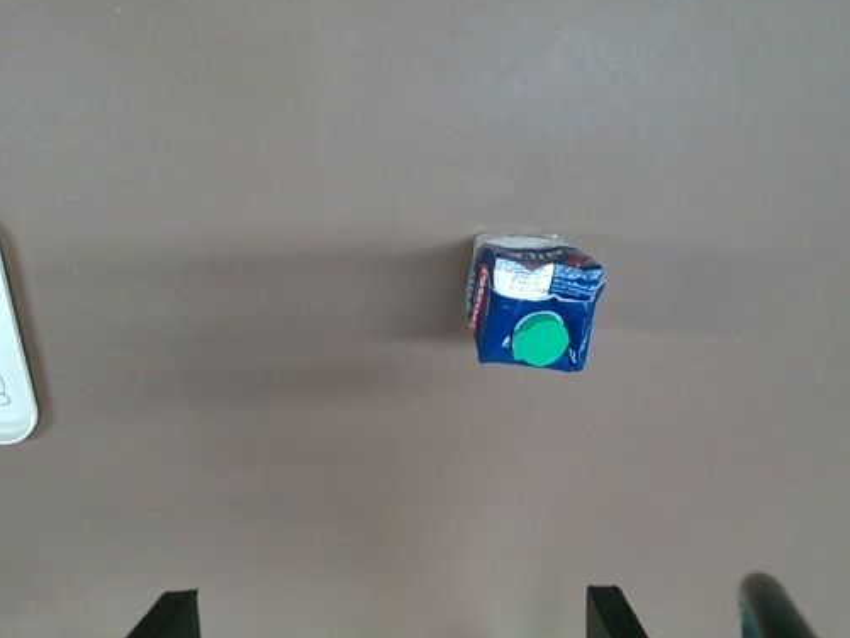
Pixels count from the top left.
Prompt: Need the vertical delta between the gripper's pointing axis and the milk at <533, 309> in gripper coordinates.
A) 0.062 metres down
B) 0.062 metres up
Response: B) 0.062 metres up

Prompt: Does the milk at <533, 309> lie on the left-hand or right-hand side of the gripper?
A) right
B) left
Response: A) right

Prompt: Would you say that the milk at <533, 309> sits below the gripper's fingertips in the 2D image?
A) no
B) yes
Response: A) no

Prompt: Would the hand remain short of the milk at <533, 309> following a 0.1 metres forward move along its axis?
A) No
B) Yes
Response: B) Yes

